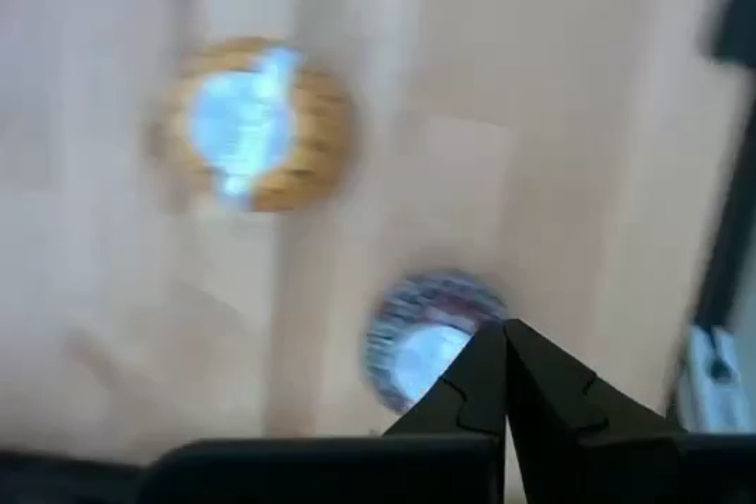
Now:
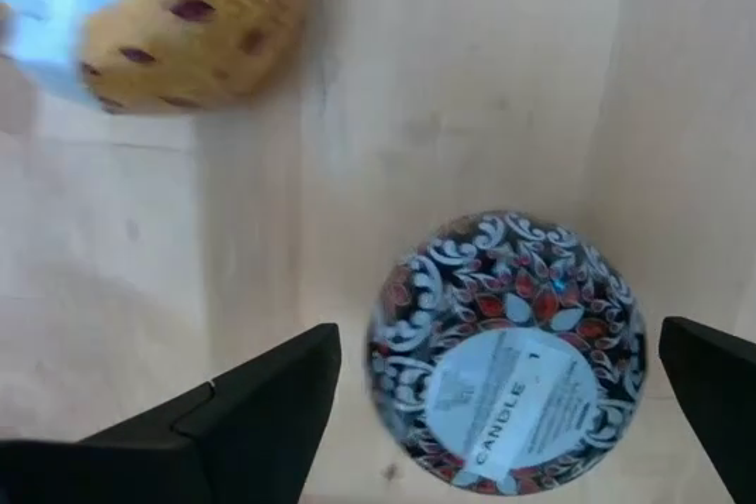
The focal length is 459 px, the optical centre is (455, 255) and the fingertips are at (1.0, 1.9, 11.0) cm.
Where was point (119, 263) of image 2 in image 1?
[221, 290]
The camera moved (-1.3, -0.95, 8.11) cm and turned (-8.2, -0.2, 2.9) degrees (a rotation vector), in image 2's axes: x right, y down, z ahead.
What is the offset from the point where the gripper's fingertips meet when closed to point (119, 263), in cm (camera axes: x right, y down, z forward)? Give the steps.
Same point in image 1: (221, 290)
Lens distortion: small
Corrected for the turn = (221, 290) rotated by (8.2, 0.2, -2.9) degrees = (224, 236)
Disparity in x = 224 - 119 = 105 px
Pixels from centre = 224 - 455 = -231 px
Depth = (focal length * move right - pixels from centre * move ahead) / disparity = (459 * (-1.3) - (-231) * 8.11) / 105 = (-596.7 - (-1873.41)) / 105 = 1276.71 / 105 = 12.2 cm
Right of the camera = (x - centre x) * depth / focal length = (119 - 455) * 12.2 / 459 = -8.9 cm
Down from the camera = (y - centre y) * depth / focal length = (263 - 255) * 12.2 / 459 = 0.2 cm
Offset = (right, down, depth) - fingertips = (-8.9, 0.2, 12.2) - (1.0, 1.9, 11.0) = (-9.9, -1.7, 1.2) cm
Would the fingertips close on that exact spot? no
